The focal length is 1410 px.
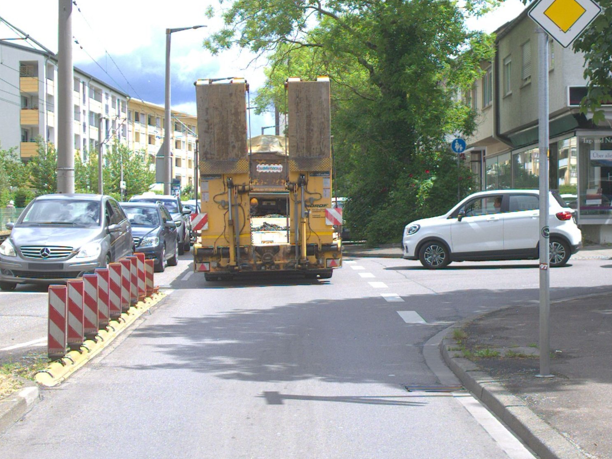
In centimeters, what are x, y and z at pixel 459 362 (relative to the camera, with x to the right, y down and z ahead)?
(142, 122, 1302)

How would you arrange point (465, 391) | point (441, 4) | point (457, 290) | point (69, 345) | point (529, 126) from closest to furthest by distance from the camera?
point (465, 391), point (69, 345), point (457, 290), point (441, 4), point (529, 126)

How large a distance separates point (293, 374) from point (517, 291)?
9.90 meters

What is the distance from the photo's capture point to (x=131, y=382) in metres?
11.5

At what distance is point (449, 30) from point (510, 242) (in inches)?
424

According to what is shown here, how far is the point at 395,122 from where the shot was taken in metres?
40.5

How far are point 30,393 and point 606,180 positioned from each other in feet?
95.8

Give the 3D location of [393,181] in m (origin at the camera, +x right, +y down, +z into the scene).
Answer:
(2.63, -1.42, 41.87)

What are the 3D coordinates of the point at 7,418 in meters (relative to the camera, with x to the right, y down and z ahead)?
(-1.87, 1.18, 8.81)

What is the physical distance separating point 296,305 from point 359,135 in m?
22.2

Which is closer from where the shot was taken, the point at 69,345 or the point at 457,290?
the point at 69,345

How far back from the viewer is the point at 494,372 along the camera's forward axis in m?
11.6

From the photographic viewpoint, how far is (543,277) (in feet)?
81.9

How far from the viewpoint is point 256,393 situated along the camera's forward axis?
11.0 m

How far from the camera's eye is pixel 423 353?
14.1 m

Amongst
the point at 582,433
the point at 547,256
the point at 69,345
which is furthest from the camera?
the point at 547,256

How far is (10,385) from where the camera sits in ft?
33.1

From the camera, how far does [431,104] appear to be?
132 feet

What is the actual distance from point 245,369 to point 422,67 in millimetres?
28207

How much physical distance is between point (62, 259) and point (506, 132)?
86.6 feet

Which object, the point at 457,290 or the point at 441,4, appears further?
the point at 441,4

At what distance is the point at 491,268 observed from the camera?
28231 millimetres

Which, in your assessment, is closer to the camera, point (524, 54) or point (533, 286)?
point (533, 286)
